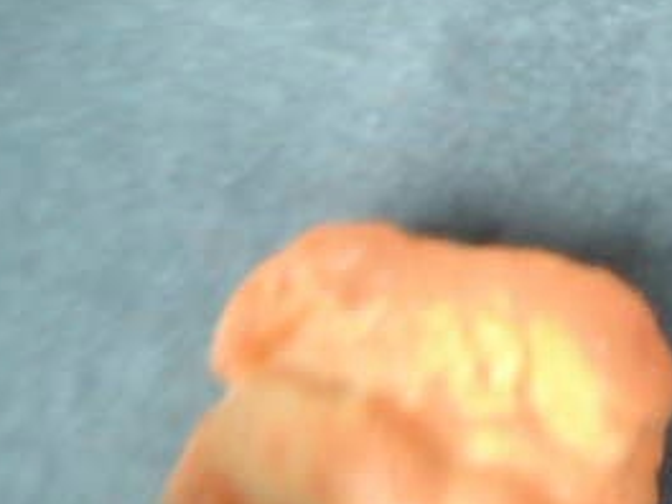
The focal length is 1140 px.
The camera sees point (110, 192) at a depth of 176 mm.
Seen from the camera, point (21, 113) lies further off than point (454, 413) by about 55 mm.
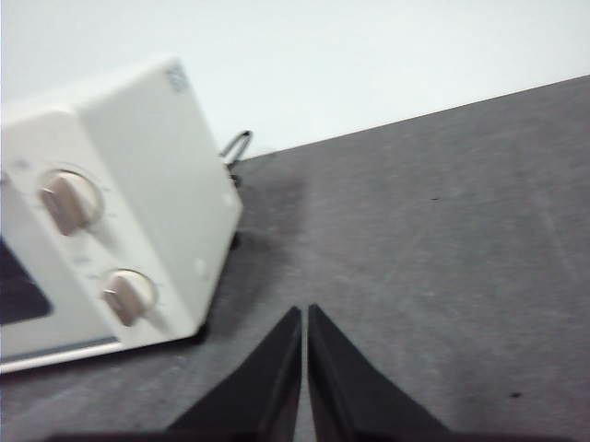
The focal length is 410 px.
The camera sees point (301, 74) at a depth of 666 mm.
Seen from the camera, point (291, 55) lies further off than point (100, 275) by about 367 mm.
